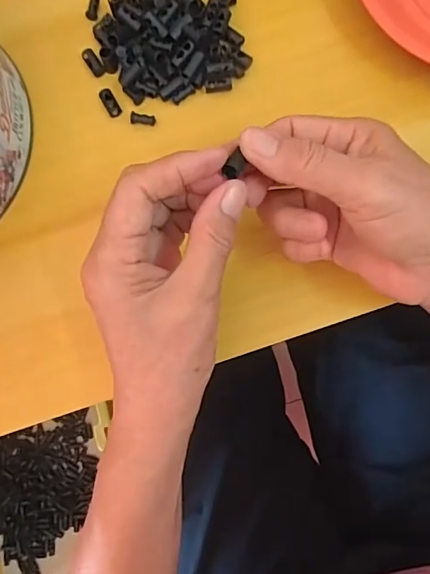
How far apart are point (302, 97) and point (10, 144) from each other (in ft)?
0.64

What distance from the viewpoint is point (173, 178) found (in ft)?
0.70

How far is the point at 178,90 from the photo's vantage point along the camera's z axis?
1.052 ft

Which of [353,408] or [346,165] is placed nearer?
[346,165]

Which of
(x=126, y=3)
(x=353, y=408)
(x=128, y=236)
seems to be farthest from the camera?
(x=353, y=408)

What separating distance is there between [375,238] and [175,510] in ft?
0.59

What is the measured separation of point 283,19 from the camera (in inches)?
13.00

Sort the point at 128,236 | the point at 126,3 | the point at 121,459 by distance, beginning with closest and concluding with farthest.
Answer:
the point at 128,236 < the point at 121,459 < the point at 126,3

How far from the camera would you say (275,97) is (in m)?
0.32

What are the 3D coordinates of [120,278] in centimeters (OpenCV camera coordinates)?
(-4.2, -0.4, 20.9)

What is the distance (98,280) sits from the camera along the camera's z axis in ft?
0.69

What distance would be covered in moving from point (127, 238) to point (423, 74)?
241 mm

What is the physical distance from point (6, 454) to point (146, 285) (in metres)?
0.72

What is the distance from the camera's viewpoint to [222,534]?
38.9 cm

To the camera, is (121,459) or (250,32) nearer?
(121,459)

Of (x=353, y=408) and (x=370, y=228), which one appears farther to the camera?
(x=353, y=408)

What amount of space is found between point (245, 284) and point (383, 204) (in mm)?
115

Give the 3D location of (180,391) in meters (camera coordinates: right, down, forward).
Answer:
(-0.016, 0.049, 0.224)

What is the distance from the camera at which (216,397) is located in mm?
438

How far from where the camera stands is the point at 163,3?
1.054 ft

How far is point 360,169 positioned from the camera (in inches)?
8.47

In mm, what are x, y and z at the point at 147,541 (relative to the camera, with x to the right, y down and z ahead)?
(-35, 133, 247)

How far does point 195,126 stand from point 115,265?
0.15 metres
